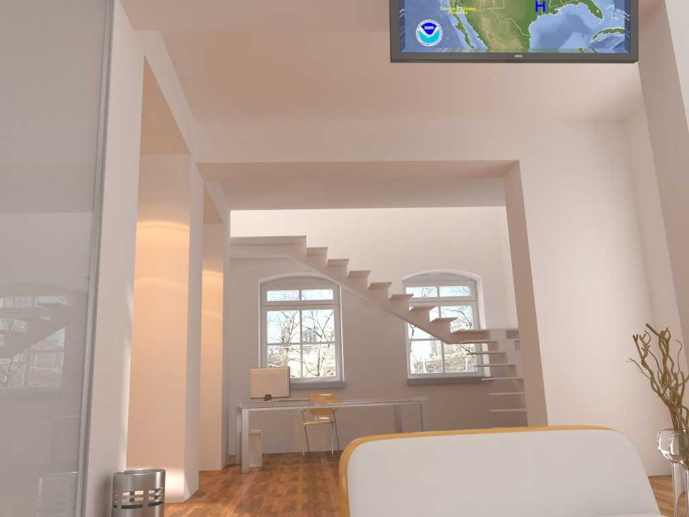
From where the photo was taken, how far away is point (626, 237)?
5.77m

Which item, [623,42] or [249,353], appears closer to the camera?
[623,42]

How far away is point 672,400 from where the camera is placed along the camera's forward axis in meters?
3.05

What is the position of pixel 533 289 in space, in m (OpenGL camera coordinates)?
(1.77, -0.29, -5.60)

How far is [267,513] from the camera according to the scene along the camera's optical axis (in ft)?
13.8

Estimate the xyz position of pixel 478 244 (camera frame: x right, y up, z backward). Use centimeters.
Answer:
(220, 23, -981)

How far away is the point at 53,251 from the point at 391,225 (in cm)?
762

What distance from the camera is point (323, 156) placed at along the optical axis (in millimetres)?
5765

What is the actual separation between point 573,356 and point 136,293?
395cm

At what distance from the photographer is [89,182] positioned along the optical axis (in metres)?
2.88

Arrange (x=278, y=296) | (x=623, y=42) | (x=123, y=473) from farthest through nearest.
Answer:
(x=278, y=296) > (x=623, y=42) > (x=123, y=473)

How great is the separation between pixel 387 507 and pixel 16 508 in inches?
53.3

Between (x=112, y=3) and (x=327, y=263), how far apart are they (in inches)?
225

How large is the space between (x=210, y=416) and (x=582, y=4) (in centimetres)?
580

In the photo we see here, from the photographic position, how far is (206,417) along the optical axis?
7.09 m

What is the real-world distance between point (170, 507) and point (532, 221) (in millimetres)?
4047

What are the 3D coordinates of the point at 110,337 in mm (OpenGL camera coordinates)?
(-1206, -407, -3069)

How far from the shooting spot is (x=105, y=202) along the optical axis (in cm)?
304

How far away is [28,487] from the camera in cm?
218

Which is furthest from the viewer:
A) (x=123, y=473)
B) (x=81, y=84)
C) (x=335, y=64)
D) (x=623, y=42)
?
(x=335, y=64)

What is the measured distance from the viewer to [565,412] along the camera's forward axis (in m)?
5.35

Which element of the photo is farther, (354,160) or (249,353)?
(249,353)

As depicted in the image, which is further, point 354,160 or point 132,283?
point 354,160
